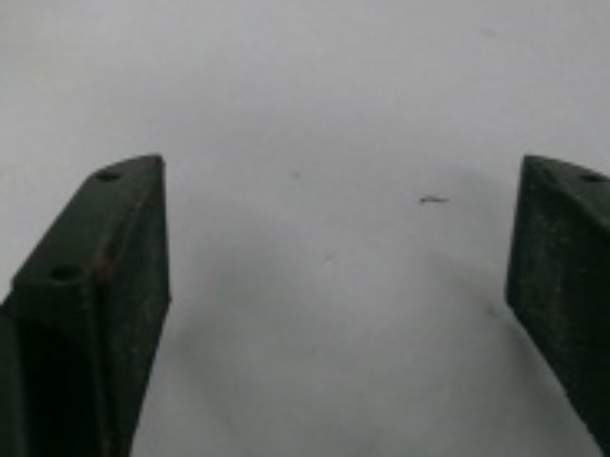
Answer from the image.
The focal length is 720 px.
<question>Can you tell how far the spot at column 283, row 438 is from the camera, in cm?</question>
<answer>10.6 cm</answer>
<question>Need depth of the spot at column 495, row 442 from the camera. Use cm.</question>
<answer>10.5 cm</answer>
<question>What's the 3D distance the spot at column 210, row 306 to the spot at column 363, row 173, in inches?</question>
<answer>1.4 in</answer>
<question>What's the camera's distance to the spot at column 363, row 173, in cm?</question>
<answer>12.5 cm</answer>
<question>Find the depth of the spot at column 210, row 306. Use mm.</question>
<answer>115 mm</answer>
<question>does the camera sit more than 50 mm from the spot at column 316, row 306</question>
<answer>yes</answer>
